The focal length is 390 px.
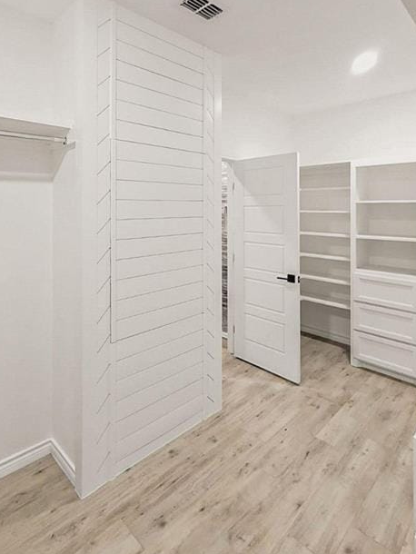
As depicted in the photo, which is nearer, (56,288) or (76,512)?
(76,512)

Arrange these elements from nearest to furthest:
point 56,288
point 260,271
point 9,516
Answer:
1. point 9,516
2. point 56,288
3. point 260,271

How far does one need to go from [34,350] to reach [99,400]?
58 centimetres

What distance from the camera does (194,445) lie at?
263 cm

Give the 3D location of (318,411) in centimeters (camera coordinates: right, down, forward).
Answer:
(90, 110, 312)

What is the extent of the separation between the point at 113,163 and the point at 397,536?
8.07 feet

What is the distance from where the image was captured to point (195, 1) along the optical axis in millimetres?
2216

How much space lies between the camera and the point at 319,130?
480cm

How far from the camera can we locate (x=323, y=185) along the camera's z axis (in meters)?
4.92

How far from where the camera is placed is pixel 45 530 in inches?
73.5

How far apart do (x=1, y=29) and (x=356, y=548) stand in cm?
326

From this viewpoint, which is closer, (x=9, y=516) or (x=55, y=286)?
(x=9, y=516)

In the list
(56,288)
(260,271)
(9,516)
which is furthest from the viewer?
(260,271)

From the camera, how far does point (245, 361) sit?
4.15 m

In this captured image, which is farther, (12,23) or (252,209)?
(252,209)

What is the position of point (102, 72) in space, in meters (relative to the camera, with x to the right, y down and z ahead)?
(-0.58, -1.12, 2.17)

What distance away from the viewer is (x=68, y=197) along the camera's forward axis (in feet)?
7.36

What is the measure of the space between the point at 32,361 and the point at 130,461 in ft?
2.95

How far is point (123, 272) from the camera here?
2319 mm

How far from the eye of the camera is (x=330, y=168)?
4.72 m

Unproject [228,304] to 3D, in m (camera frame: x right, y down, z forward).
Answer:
(0.23, 0.32, 4.40)

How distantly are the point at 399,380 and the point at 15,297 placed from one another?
343 centimetres

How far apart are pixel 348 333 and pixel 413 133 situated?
229cm
